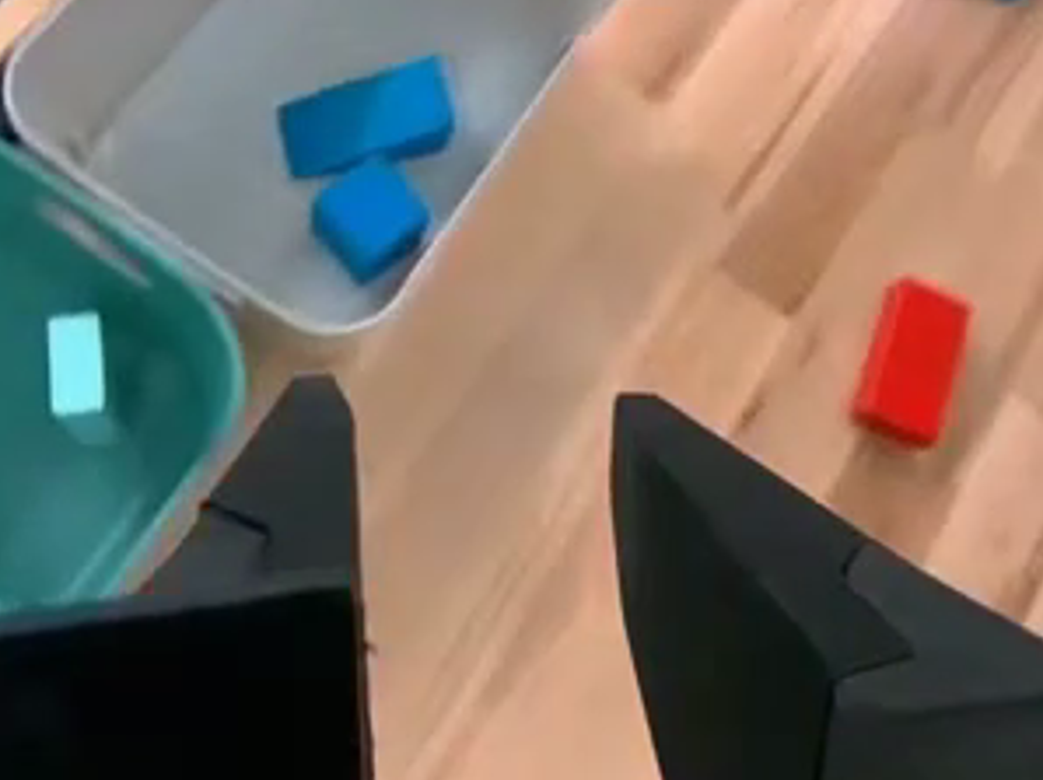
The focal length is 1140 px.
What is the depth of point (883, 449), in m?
0.44
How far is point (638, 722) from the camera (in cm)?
38.8
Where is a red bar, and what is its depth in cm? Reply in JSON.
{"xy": [908, 372], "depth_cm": 43.2}
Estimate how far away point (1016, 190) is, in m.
0.48
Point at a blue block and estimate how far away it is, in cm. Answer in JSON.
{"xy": [379, 117], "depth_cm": 42.3}
